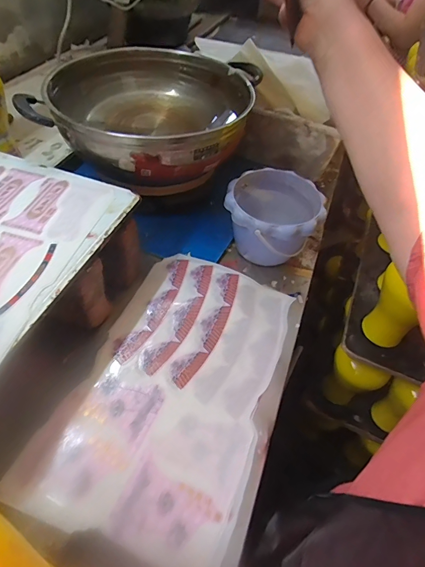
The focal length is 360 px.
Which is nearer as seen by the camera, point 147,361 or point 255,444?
point 255,444

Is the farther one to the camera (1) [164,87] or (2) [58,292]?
(1) [164,87]

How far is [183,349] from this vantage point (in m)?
0.523

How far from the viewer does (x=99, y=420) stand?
0.449 meters

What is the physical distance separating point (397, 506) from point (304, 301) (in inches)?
14.91

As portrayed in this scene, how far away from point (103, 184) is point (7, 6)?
783 millimetres

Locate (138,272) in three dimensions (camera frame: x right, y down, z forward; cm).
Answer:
(-12.1, -1.8, 59.4)

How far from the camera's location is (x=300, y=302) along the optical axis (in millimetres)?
600

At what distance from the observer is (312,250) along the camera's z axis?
67.3cm

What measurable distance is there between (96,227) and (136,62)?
17.68 inches

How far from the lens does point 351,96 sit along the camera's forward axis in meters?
0.372

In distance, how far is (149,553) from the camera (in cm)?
35.6

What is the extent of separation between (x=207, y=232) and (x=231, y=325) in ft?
0.702

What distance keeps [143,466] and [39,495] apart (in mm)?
109

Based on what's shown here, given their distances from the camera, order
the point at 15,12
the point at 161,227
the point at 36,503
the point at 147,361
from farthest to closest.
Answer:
the point at 15,12
the point at 161,227
the point at 147,361
the point at 36,503

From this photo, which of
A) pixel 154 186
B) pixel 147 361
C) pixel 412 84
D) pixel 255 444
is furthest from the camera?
pixel 154 186

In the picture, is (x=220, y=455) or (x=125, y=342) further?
(x=125, y=342)

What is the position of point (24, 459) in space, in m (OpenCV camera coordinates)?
(-0.212, 0.199, 0.413)

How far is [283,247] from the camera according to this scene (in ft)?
1.856

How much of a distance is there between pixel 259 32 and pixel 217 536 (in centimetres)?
174.4

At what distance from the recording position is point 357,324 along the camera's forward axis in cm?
66.9

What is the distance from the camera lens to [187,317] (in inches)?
21.87

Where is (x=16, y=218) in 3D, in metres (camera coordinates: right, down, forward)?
(-0.260, -0.087, 0.485)
